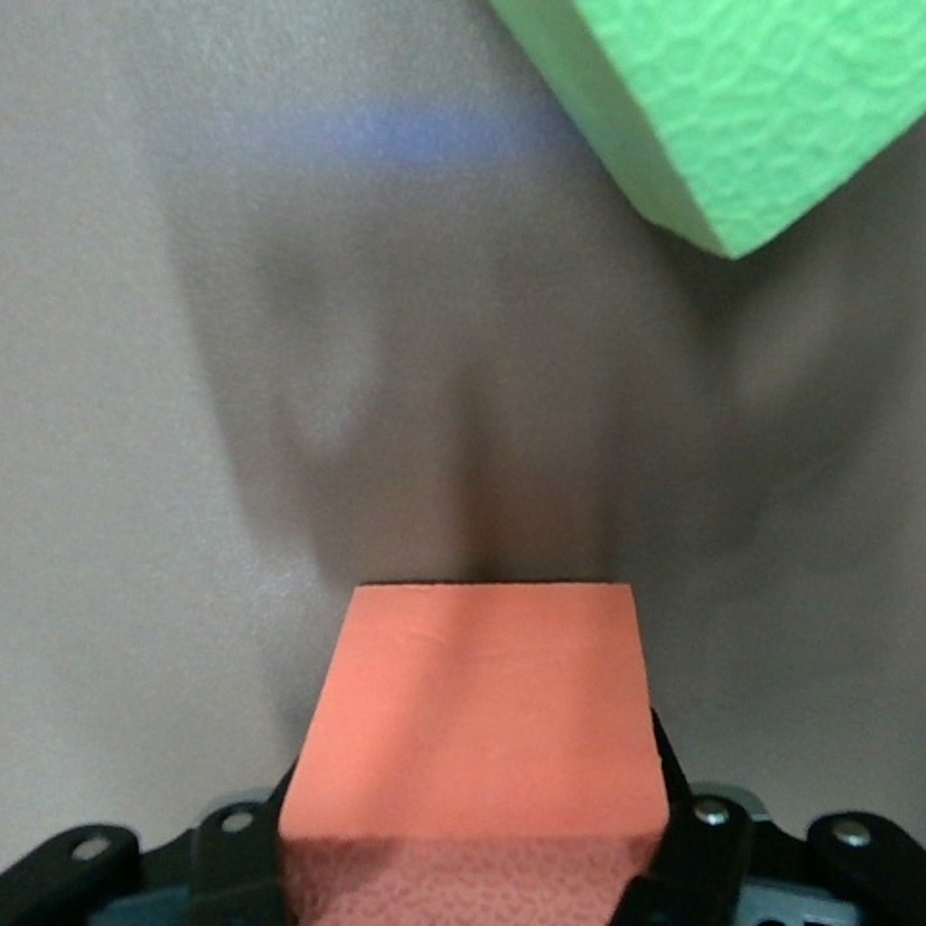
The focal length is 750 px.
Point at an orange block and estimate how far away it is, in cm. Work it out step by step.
Location: (475, 786)
Opposite edges: (301, 754), (656, 754)
Size in the image = 656 - 301 = 355 px
Real size ≈ 5.5 cm
Depth = focal length · real size / size in the image = 750 · 5.5 / 355 = 11.6 cm
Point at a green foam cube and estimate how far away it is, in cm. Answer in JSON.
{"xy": [728, 110], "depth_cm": 7.3}
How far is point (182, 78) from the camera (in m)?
0.12
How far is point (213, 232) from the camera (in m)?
0.13
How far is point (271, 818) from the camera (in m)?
0.11
